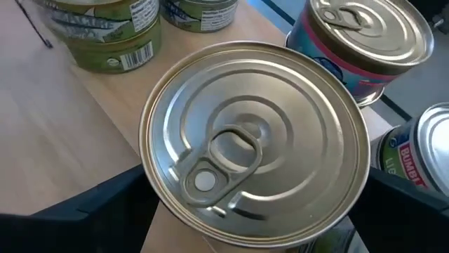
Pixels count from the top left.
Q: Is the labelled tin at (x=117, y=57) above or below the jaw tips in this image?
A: above
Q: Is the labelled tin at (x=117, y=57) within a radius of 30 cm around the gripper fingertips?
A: yes
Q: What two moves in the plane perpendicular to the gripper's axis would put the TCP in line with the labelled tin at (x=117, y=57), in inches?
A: 3.9 left; 1.7 up
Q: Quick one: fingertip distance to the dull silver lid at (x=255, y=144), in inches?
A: 1.1
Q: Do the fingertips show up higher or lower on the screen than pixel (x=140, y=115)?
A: lower
